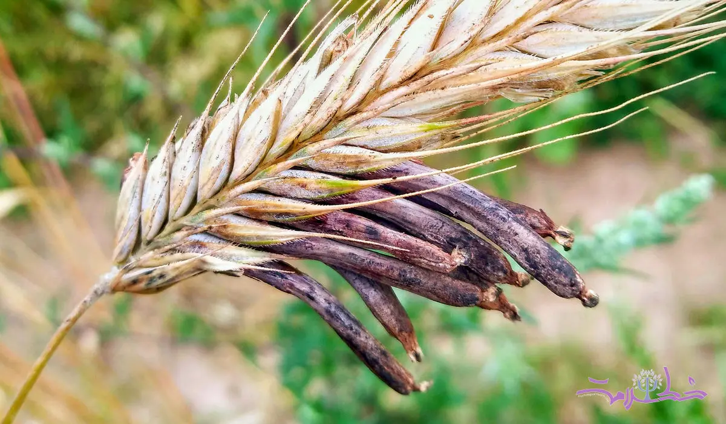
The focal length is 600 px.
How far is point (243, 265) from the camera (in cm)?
7.6
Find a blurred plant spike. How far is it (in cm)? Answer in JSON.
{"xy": [641, 226], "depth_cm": 11.3}
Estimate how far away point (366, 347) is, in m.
0.076
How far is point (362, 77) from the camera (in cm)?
7.7
